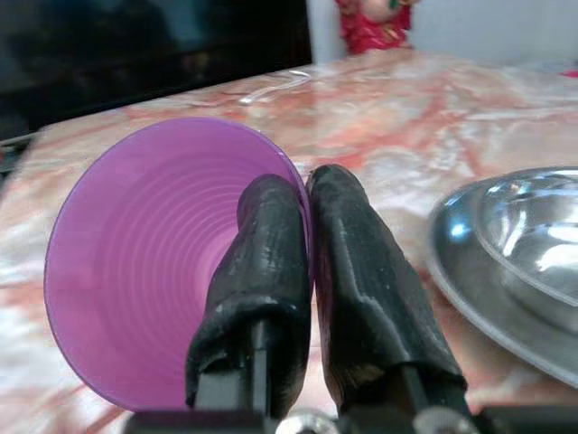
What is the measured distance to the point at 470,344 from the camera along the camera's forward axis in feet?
0.687

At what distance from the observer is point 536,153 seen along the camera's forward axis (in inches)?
14.54

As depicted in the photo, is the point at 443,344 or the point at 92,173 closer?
the point at 443,344

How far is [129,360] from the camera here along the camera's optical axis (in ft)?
0.341

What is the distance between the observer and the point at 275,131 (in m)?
0.532

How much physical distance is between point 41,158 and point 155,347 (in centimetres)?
60.7

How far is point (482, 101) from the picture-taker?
51.0 cm

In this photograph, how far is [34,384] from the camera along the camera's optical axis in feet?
0.731

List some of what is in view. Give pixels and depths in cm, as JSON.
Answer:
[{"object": "purple plastic cup", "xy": [153, 263], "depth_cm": 13.1}]

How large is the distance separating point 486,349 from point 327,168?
0.175 metres

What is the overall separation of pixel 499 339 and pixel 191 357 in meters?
0.176

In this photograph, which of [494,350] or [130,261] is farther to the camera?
[494,350]

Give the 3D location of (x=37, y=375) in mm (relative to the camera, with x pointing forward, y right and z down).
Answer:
(228, -158, 102)

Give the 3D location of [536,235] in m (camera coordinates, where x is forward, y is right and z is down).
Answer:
(0.245, 0.166, 0.015)

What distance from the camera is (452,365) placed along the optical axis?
0.210 ft

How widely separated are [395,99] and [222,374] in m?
0.569

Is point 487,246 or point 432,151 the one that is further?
point 432,151

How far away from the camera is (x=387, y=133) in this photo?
463 mm
